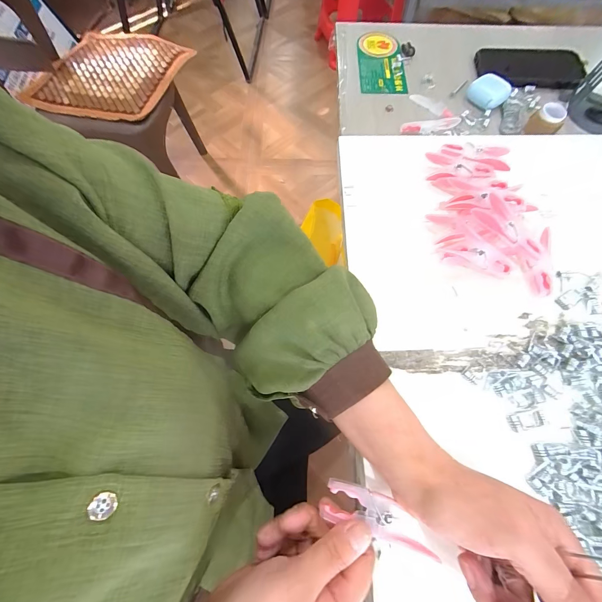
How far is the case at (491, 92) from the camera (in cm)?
41.8
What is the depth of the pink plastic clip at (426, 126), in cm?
40.3
